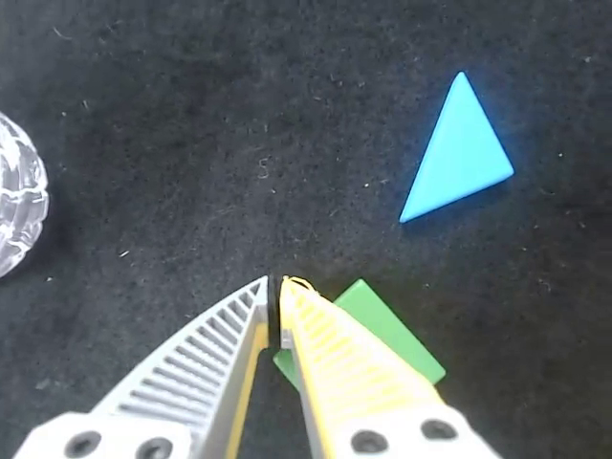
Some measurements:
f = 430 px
<question>I need to know: is the light blue triangle near (x=459, y=152) over 200mm from the camera? Answer in JSON.</question>
<answer>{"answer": false}</answer>
<question>If I'm looking through this camera, how far away is point (x=487, y=398)? [mm] Answer in JSON.</question>
<answer>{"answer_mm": 126}</answer>
<question>What's the 3D distance point (x=507, y=225) to the light blue triangle near (x=459, y=152)? [mm] Answer in JSON.</question>
<answer>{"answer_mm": 27}</answer>
<question>Is point (x=604, y=142) less than 100mm out from the lens? Answer in JSON.</question>
<answer>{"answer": false}</answer>
